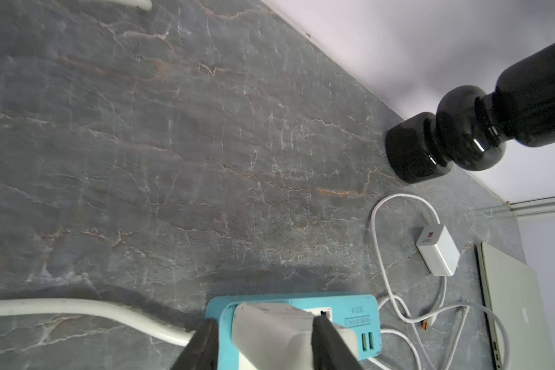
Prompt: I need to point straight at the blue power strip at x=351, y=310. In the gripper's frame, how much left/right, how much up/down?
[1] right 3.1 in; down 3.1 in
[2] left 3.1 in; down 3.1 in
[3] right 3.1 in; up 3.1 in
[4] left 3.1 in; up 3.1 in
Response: 1

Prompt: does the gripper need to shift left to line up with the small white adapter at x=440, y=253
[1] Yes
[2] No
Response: 2

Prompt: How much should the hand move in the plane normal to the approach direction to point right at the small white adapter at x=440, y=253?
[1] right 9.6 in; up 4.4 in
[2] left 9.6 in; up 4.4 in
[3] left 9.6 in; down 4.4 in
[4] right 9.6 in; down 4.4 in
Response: 4

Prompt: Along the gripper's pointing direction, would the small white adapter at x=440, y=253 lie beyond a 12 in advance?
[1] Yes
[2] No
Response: 2

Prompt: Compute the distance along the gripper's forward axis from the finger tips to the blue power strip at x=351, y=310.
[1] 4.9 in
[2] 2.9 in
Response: 2

